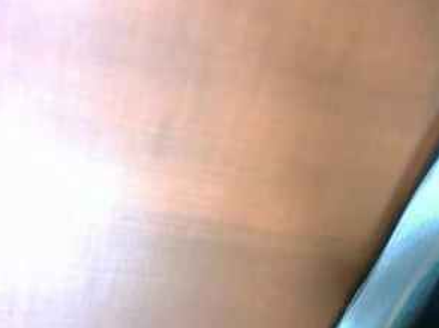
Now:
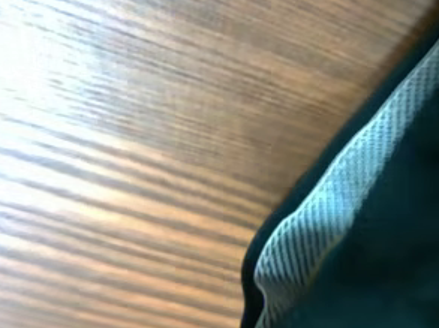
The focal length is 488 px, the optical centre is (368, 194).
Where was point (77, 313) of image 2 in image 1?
out of view
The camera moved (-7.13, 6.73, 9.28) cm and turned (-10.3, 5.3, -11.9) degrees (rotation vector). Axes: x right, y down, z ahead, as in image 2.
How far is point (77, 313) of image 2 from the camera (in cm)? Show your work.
In image 1: out of view, so can't triangulate
Estimated depth ≈ 15.0 cm
